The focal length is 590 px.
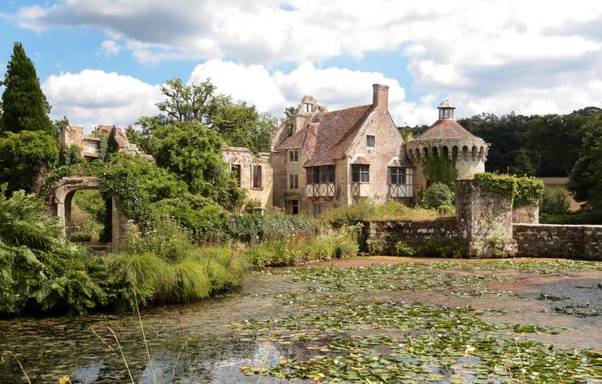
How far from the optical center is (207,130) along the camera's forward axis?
34.4 metres

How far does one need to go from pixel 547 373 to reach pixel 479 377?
2.64ft

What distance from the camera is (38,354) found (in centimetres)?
862

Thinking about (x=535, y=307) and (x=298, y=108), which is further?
(x=298, y=108)

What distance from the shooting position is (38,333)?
33.1ft

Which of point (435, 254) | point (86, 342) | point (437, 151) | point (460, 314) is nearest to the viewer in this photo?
point (86, 342)

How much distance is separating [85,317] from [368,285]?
7162mm

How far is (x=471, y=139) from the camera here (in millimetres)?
38688

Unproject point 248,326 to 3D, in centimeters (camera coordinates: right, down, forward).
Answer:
(-93, 238, 1034)

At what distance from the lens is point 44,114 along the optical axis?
24.5 m

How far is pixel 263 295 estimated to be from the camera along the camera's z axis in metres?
14.0

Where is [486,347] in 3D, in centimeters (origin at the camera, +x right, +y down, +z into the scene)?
(267, 224, 842)

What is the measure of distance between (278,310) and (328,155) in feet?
94.3

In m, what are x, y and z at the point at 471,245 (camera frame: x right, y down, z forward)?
(6.90, 2.16, 23.72)

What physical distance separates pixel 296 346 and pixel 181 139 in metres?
26.1

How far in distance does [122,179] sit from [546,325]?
44.1 feet

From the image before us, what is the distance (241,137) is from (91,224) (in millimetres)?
22802

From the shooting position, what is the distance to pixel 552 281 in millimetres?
16391

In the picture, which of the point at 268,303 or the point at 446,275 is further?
the point at 446,275

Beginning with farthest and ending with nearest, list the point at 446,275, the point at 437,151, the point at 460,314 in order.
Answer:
the point at 437,151
the point at 446,275
the point at 460,314

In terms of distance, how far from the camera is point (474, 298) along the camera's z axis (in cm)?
1323

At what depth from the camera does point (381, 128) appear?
1582 inches

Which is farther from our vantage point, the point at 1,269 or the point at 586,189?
the point at 586,189
